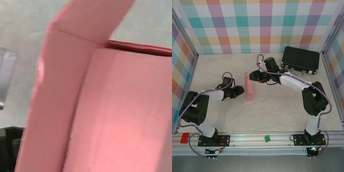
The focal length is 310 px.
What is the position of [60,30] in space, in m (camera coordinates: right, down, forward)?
(-0.010, -0.022, 0.125)

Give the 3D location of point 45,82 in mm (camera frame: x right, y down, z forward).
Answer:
(-17, -1, 125)

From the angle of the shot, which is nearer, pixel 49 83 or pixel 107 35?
pixel 49 83

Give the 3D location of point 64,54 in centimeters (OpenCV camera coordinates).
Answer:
(-0.9, -1.3, 13.0)

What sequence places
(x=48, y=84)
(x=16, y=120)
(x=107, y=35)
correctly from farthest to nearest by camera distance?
(x=16, y=120) > (x=107, y=35) > (x=48, y=84)

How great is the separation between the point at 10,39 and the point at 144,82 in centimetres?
28.0

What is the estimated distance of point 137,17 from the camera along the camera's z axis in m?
0.267

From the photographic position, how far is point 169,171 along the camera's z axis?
0.142 meters

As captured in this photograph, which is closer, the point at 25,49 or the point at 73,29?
the point at 73,29

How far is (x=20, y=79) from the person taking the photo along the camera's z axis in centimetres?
35.8

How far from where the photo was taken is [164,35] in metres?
0.249

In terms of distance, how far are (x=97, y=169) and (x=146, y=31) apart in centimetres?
14.9

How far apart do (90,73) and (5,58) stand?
0.090m

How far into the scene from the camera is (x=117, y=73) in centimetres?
14.0

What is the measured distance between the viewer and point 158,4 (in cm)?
25.6

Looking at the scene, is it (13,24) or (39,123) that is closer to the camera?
(39,123)

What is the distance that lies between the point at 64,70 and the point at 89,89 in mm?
18

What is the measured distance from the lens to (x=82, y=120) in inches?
5.69

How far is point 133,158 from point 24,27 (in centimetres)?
26.9

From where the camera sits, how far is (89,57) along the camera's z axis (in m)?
0.144

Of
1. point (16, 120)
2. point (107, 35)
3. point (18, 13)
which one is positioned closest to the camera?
point (107, 35)

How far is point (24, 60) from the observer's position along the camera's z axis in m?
0.358
